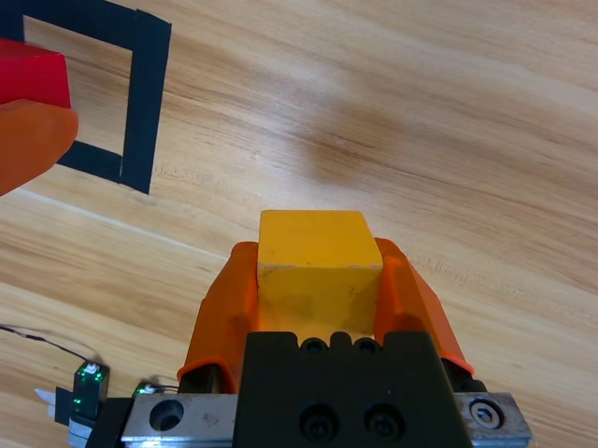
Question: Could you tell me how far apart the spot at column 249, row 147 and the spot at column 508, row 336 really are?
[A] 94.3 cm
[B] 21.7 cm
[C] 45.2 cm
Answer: [B]

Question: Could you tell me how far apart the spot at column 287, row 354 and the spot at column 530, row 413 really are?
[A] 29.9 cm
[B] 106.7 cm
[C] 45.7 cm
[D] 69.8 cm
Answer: [A]

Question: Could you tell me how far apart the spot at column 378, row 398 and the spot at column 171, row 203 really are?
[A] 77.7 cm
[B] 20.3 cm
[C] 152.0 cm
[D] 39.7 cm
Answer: [B]

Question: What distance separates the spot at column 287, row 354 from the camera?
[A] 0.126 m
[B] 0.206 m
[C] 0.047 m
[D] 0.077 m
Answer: [D]

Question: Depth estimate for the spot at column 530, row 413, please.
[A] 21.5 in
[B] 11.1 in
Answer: [B]

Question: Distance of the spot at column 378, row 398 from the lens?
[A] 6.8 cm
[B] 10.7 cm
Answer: [A]

